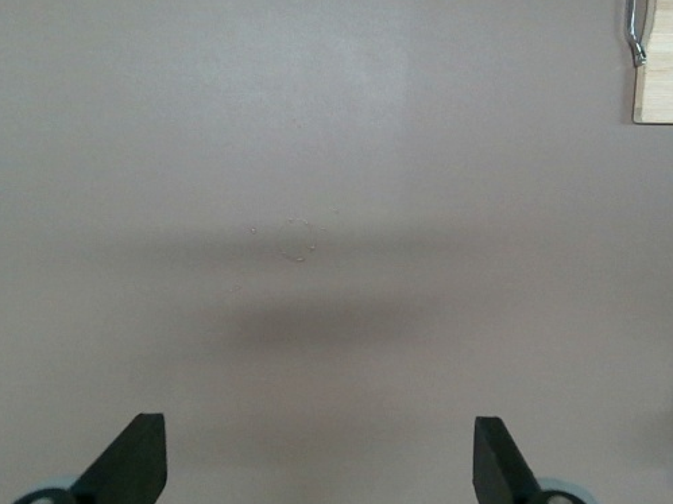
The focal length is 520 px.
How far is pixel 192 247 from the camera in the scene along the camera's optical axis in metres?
0.56

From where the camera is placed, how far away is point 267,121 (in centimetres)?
53.3

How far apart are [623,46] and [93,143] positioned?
0.56 m

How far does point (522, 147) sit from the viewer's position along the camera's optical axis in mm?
551

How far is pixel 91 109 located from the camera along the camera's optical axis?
52.3 centimetres

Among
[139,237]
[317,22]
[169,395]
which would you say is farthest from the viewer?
[169,395]

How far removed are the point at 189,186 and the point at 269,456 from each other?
0.32 metres

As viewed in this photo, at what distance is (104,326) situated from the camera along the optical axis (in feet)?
1.87

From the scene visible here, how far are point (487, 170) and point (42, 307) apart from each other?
0.50 meters

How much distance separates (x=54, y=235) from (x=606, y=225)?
23.43 inches

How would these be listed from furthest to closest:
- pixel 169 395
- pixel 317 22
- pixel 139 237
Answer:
pixel 169 395 → pixel 139 237 → pixel 317 22

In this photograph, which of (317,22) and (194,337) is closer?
(317,22)

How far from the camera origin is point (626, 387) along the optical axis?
2.026ft

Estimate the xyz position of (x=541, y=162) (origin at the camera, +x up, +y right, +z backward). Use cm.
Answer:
(9.7, 22.3, -55.5)

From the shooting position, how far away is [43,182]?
53.6 centimetres

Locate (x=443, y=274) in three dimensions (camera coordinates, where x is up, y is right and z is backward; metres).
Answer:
(-0.024, 0.118, -0.577)

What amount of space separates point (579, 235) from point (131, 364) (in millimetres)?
515

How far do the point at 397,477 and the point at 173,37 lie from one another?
1.793 ft

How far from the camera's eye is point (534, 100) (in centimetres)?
54.1

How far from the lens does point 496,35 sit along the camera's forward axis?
0.53 meters

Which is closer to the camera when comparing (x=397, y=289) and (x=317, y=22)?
(x=317, y=22)

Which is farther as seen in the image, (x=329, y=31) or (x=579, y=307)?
(x=579, y=307)

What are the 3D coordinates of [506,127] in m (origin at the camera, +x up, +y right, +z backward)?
(0.133, 0.181, -0.545)
